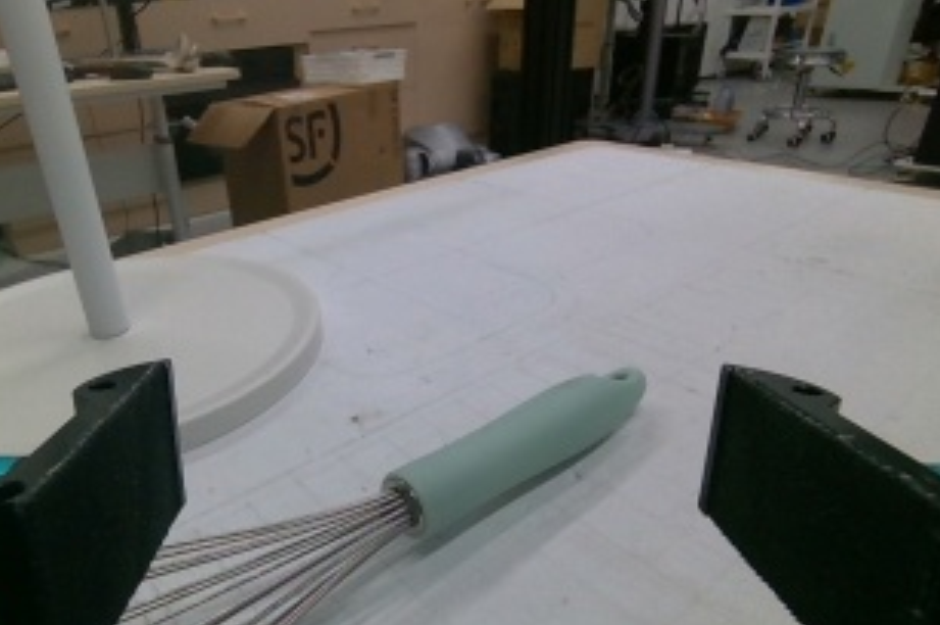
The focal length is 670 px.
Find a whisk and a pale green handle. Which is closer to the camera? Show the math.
Whisk: pixel (243, 580), depth ≈ 20.0 cm
Pale green handle: pixel (558, 424), depth ≈ 22.9 cm
Compare the depths: 20.0 < 22.9
Closer: whisk
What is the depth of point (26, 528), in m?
0.06
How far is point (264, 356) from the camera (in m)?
0.30
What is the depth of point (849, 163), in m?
2.91
